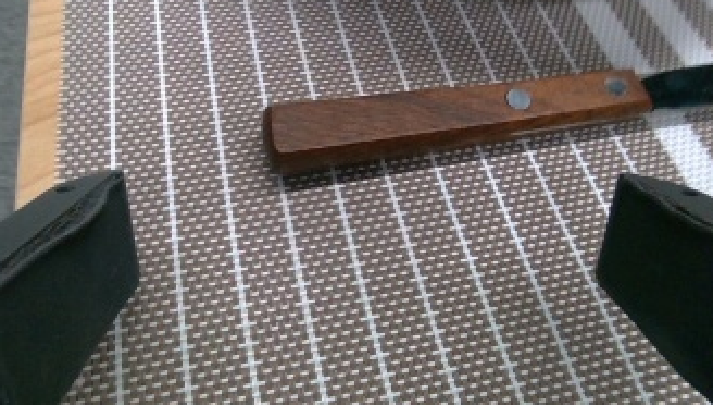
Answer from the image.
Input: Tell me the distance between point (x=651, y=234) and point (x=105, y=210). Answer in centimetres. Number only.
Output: 8.9
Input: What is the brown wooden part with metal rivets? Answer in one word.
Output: Handle
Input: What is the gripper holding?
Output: Nothing
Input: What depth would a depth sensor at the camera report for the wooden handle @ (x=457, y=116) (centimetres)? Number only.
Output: 11.5
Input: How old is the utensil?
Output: The photo doesn't show how old the utensil is.
